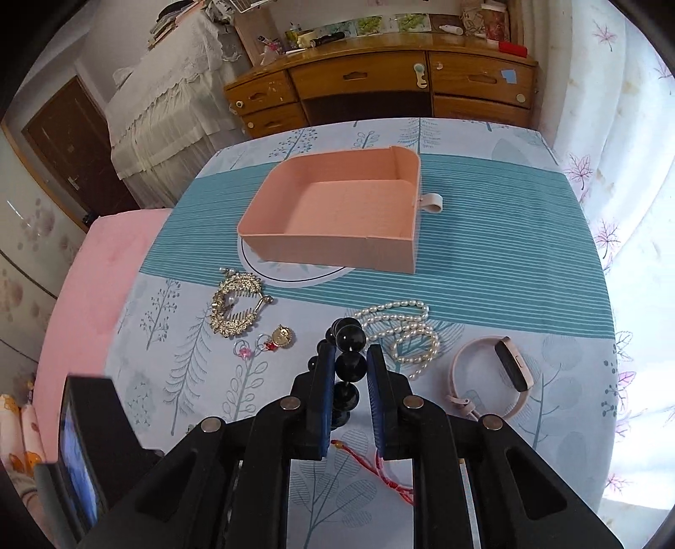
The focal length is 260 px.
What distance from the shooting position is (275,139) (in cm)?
43.0

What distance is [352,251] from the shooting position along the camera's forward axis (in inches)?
8.63

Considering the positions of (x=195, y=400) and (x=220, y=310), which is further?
(x=220, y=310)

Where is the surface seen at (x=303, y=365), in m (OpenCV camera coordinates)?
(-0.039, 0.064, 0.210)

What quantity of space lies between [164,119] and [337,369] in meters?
1.522

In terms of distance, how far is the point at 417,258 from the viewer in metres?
0.231

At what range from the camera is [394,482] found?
5.83 inches

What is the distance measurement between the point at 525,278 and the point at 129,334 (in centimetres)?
51.5

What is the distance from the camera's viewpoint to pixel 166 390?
22.7 centimetres

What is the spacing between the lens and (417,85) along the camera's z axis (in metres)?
0.621

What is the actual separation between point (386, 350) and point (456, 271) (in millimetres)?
94

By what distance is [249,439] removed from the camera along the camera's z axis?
57 millimetres

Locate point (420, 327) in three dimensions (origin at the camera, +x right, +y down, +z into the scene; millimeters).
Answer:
(57, 30, 199)

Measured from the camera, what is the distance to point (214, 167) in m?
0.447

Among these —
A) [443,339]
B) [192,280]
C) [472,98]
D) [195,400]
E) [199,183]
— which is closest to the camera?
[443,339]

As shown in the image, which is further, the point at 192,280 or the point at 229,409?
the point at 192,280

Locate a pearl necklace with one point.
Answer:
(405, 334)

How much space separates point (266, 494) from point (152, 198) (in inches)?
93.86
